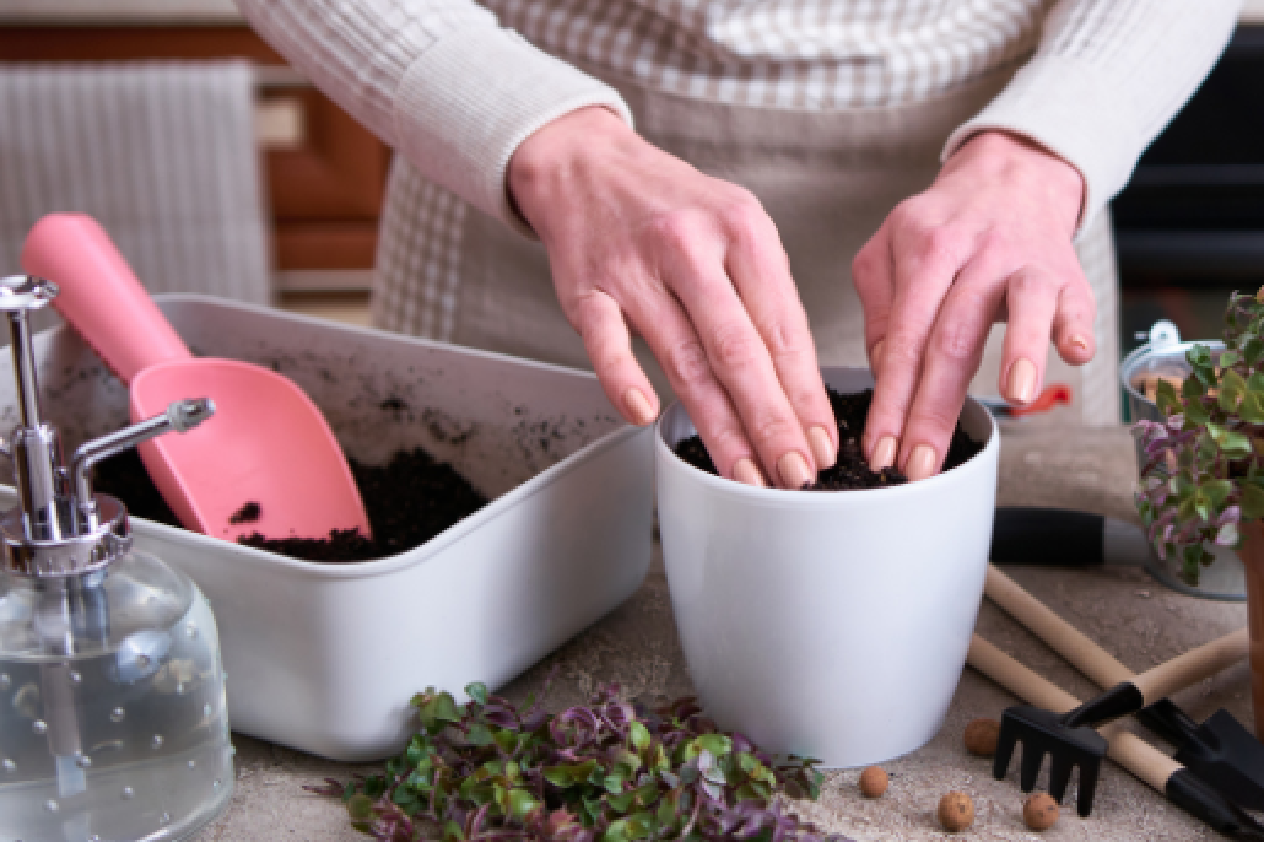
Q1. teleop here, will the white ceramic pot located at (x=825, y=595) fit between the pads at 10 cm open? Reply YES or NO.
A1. NO.

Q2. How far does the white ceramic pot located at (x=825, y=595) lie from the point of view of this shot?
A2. Close to 86 cm.

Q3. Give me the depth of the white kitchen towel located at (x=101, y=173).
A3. Roughly 191 cm from the viewpoint.

